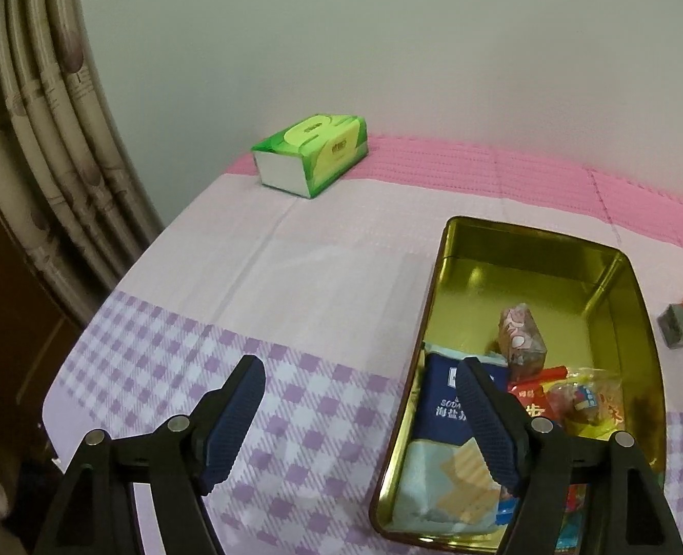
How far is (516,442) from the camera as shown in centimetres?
6.2

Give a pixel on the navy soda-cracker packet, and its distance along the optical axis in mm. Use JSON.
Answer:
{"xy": [442, 403], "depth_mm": 162}

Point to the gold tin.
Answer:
(631,284)

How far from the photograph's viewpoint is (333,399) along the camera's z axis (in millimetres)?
208

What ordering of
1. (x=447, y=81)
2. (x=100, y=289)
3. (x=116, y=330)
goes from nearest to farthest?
(x=116, y=330), (x=447, y=81), (x=100, y=289)

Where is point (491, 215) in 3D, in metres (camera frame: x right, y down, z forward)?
(0.169, -0.070, 0.322)

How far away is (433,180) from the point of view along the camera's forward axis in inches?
15.06

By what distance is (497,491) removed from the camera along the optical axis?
0.122 m

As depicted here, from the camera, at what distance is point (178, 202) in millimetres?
822

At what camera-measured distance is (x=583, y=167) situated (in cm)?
37.4

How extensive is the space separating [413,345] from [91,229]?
0.908 metres

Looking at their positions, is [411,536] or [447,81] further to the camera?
[447,81]

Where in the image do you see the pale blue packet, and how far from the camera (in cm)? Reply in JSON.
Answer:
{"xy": [435, 488], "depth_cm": 12.7}

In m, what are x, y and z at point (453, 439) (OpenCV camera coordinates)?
(0.059, 0.087, 0.146)

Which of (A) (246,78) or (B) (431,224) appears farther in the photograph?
(A) (246,78)

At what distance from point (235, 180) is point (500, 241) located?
1.250 feet

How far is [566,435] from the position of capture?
0.060 meters

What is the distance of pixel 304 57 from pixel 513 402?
54.2 cm

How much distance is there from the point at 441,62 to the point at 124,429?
22.71 inches

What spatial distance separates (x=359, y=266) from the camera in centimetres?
29.3
